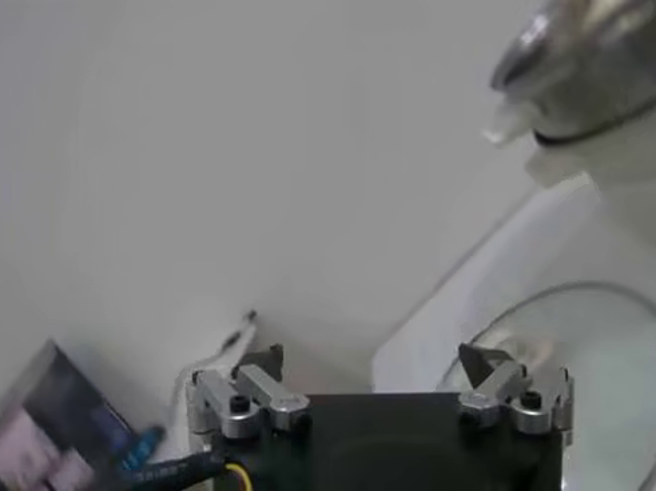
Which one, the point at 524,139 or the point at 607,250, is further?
the point at 524,139

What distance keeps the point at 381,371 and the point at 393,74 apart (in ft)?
1.557

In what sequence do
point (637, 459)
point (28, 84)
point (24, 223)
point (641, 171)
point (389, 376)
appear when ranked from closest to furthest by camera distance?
point (637, 459) < point (641, 171) < point (389, 376) < point (28, 84) < point (24, 223)

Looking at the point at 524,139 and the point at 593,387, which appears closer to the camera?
the point at 593,387

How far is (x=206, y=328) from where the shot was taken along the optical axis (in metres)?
0.814

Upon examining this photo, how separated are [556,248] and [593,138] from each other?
0.245 m

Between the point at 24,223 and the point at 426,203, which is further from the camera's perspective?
the point at 24,223

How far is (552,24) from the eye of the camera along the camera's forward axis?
0.454m

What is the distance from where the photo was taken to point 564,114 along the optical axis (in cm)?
34.4

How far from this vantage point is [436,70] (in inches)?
26.58

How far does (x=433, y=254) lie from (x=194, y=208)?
16.39 inches

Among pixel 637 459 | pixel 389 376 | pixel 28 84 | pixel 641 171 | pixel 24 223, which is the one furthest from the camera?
pixel 24 223

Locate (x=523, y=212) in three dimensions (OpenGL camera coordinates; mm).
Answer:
(315, 52, -692)

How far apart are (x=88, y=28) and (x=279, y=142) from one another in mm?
340

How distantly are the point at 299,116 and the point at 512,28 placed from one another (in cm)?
35.1

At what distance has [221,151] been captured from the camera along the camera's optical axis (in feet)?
2.395

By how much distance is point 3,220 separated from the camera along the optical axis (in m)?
0.784

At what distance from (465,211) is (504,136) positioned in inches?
14.13

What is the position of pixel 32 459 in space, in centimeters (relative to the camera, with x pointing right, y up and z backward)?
(-55.2, -40.2, -83.8)

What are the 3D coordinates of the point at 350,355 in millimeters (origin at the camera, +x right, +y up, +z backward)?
(43, -203, -808)

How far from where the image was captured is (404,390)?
606 mm

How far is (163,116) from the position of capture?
2.368 feet

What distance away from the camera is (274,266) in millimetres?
774
